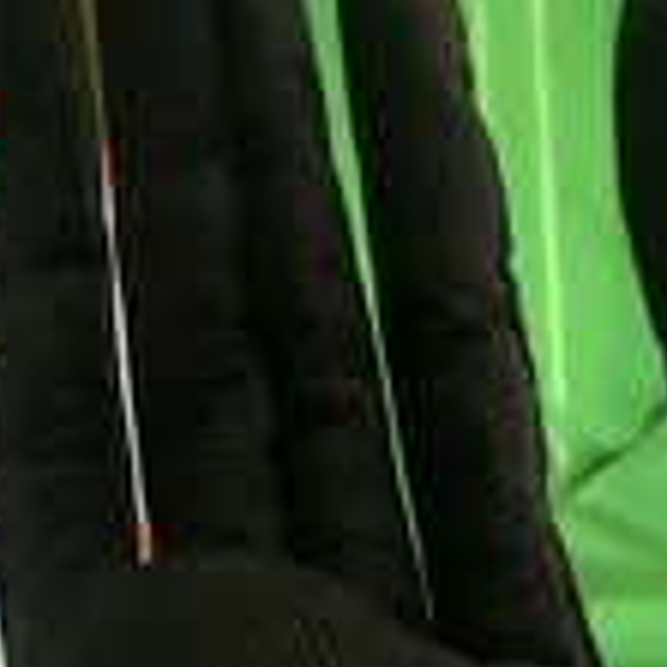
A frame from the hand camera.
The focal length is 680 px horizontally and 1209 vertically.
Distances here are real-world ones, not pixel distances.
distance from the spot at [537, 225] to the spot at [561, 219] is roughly 0.05 meters
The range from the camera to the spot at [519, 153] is 1.37 meters.
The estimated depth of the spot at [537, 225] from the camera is 1.36 meters.
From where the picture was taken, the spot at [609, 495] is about 1.36 meters away.
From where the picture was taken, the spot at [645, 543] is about 1.36 meters away.
